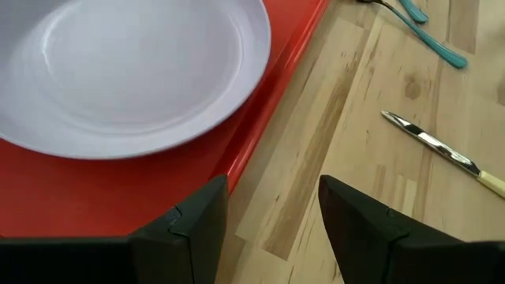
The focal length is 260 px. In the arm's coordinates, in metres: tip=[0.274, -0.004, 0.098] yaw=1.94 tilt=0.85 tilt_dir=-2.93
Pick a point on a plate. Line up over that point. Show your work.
Plate: pixel (129, 72)
Going straight down, the gripper lands at: (246, 229)
Offset right in the image ~ -0.111 m
Offset up in the image ~ 0.133 m
Image right, in the arm's axes = (cos(yaw), sin(yaw)) = (cos(1.94), sin(1.94)) = (-0.361, 0.933)
Image up, in the arm's axes = (-sin(yaw), cos(yaw)) = (-0.933, -0.361)
Move = offset right * image right + offset up * image up = -0.111 * (-0.361, 0.933) + 0.133 * (-0.933, -0.361) = (-0.084, -0.152) m
Target = tip + move = (0.274, -0.004) + (-0.084, -0.152) = (0.190, -0.156) m
Distance to move = sqrt((-0.084)**2 + (-0.152)**2) = 0.174 m
Lined up before the move (within 0.02 m)? 0.174 >= 0.02, so no
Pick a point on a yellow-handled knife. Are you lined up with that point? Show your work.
Yellow-handled knife: pixel (488, 180)
Going straight down, the gripper lands at: (246, 229)
Offset right in the image ~ 0.227 m
Offset up in the image ~ 0.047 m
Image right, in the arm's axes = (cos(yaw), sin(yaw)) = (cos(1.94), sin(1.94)) = (-0.361, 0.933)
Image up, in the arm's axes = (-sin(yaw), cos(yaw)) = (-0.933, -0.361)
Move = offset right * image right + offset up * image up = 0.227 * (-0.361, 0.933) + 0.047 * (-0.933, -0.361) = (-0.126, 0.195) m
Target = tip + move = (0.274, -0.004) + (-0.126, 0.195) = (0.148, 0.191) m
Distance to move = sqrt((-0.126)**2 + 0.195**2) = 0.232 m
Lined up (within 0.02 m)? 0.232 >= 0.02, so no
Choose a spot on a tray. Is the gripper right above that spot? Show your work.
Tray: pixel (69, 197)
Going straight down, the gripper lands at: (246, 229)
Offset right in the image ~ -0.130 m
Offset up in the image ~ 0.018 m
Image right, in the arm's axes = (cos(yaw), sin(yaw)) = (cos(1.94), sin(1.94)) = (-0.361, 0.933)
Image up, in the arm's axes = (-sin(yaw), cos(yaw)) = (-0.933, -0.361)
Move = offset right * image right + offset up * image up = -0.130 * (-0.361, 0.933) + 0.018 * (-0.933, -0.361) = (0.030, -0.128) m
Target = tip + move = (0.274, -0.004) + (0.030, -0.128) = (0.304, -0.132) m
Distance to move = sqrt(0.030**2 + (-0.128)**2) = 0.131 m
Lined up (within 0.02 m)? 0.131 >= 0.02, so no
